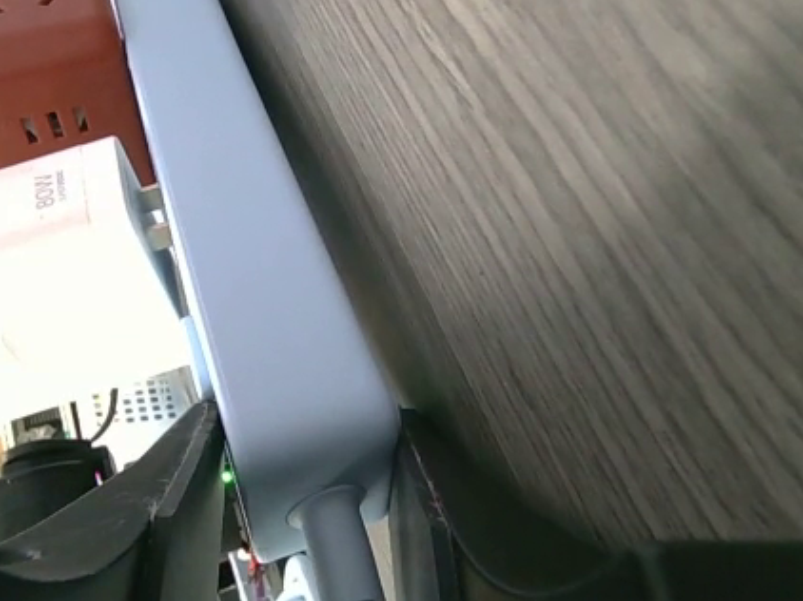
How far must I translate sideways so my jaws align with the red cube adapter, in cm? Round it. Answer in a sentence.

I'd say 7 centimeters to the left.

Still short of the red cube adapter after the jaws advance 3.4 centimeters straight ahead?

Yes

